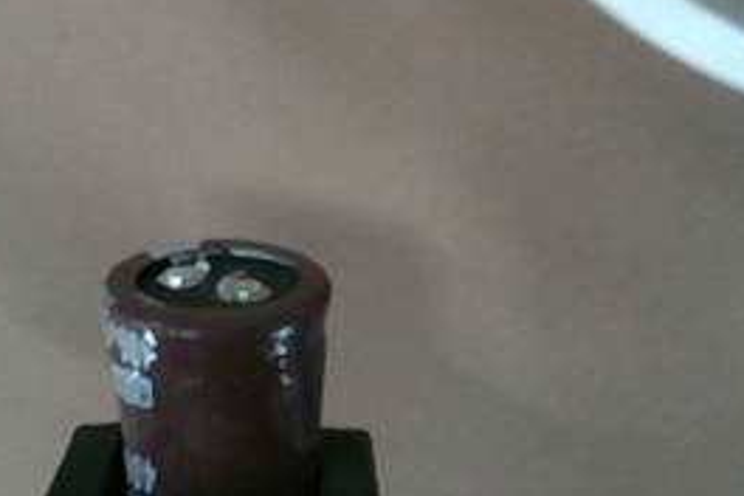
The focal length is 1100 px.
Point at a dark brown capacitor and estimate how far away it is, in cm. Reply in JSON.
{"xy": [218, 474], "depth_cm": 13.3}
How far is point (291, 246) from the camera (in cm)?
18.8
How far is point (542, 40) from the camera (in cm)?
16.5
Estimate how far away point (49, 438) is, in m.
0.217
